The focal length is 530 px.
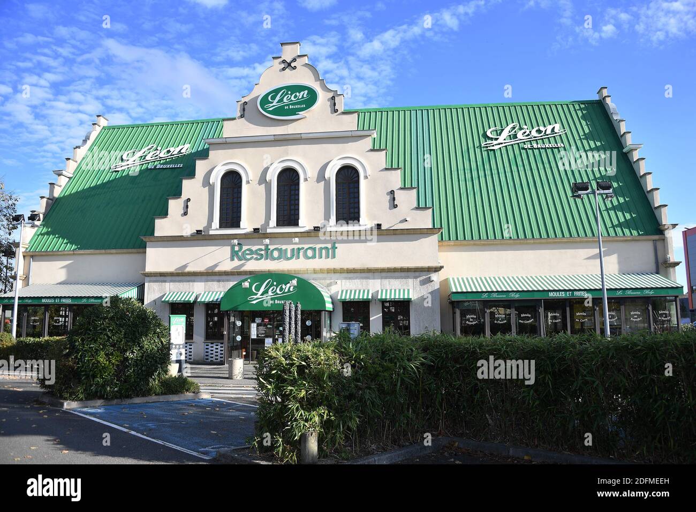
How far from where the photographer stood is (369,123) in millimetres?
31875

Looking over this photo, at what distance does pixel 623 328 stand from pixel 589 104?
14361 millimetres

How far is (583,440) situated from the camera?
27.3 feet

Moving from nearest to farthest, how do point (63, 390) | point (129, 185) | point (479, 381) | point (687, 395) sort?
1. point (687, 395)
2. point (479, 381)
3. point (63, 390)
4. point (129, 185)

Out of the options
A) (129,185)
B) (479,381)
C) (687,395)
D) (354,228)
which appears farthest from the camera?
(129,185)

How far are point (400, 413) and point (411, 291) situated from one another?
1564cm

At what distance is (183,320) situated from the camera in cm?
2098

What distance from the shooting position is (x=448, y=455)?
8.88 m

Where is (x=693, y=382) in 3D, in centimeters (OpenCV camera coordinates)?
(489, 179, 754)

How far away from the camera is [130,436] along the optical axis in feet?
34.1

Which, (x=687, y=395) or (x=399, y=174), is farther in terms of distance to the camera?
(x=399, y=174)

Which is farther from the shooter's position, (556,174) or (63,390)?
(556,174)

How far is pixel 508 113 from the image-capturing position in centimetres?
3122

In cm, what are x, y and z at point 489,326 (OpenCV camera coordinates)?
(653, 327, 2453)

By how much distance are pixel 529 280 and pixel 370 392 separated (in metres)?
18.1

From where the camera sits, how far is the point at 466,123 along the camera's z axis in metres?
31.0

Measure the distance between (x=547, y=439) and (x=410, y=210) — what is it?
1746cm

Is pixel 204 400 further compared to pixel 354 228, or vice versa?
pixel 354 228

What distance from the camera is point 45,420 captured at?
39.4 feet

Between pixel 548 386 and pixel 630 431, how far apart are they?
1.28m

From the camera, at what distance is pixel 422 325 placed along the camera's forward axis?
24.6 metres

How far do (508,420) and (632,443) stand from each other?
1.85 meters
